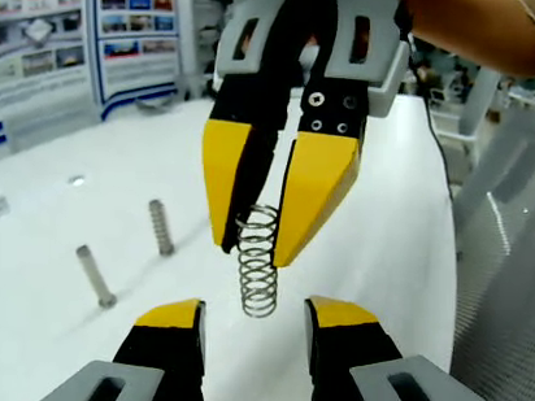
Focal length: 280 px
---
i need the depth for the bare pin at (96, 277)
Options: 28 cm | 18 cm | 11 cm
18 cm
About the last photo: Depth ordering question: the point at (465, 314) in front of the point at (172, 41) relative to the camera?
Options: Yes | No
Yes
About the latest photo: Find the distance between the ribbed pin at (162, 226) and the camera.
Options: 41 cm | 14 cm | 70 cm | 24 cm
24 cm
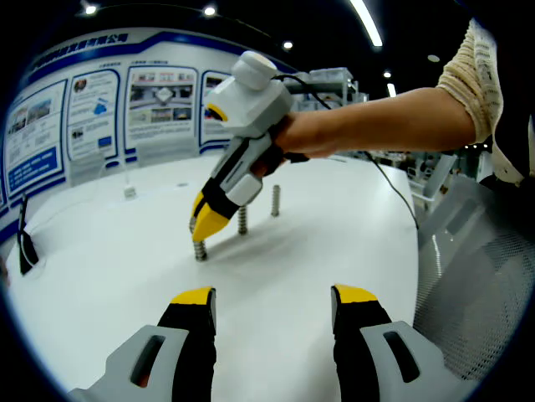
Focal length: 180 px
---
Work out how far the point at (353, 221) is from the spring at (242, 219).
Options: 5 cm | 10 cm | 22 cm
22 cm
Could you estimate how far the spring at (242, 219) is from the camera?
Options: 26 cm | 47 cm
26 cm
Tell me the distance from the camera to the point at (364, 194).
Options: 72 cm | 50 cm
50 cm
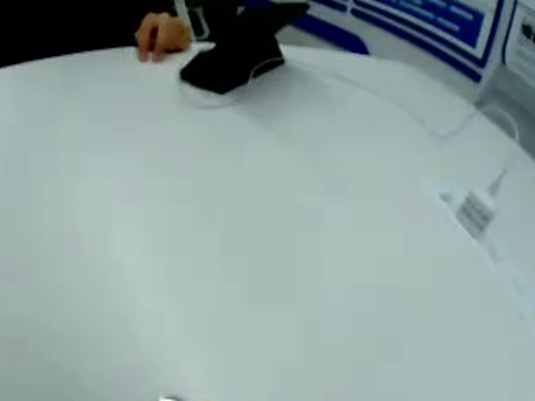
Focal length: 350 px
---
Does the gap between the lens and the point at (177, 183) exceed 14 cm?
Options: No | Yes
Yes
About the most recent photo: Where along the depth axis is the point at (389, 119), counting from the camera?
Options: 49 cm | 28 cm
49 cm
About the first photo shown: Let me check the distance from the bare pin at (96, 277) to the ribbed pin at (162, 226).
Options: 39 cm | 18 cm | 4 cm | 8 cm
8 cm
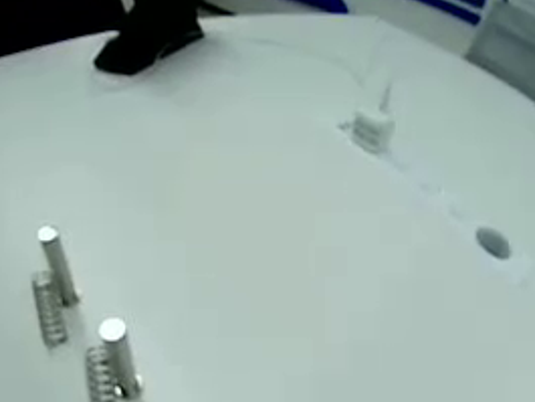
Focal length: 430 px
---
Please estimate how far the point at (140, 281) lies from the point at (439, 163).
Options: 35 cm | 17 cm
35 cm
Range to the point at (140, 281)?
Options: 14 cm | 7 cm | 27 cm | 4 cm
27 cm
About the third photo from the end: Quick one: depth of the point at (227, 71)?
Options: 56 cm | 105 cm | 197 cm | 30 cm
197 cm
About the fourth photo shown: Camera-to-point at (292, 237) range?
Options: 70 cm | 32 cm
32 cm
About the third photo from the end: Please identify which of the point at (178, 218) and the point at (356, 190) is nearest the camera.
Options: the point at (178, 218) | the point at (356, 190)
the point at (178, 218)
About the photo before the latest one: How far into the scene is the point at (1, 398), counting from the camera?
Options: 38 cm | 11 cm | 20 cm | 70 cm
11 cm
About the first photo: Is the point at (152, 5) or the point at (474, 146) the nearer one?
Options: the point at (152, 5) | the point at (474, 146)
the point at (474, 146)
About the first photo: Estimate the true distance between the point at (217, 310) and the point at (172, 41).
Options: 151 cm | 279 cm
279 cm
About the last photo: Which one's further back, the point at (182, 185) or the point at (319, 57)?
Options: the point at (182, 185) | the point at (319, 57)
the point at (319, 57)
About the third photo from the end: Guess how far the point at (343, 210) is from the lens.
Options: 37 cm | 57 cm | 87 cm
37 cm
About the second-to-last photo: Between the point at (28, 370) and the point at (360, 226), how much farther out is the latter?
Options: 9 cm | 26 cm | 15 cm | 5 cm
15 cm
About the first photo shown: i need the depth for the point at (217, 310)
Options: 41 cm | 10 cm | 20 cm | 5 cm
20 cm
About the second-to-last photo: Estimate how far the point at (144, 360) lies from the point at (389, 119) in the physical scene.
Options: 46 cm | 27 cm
46 cm
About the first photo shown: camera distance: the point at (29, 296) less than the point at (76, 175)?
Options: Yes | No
Yes
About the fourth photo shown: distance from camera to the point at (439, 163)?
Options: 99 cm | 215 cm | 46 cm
46 cm
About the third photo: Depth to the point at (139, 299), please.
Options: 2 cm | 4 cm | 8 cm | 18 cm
18 cm
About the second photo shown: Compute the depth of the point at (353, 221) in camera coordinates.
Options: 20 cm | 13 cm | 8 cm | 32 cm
32 cm
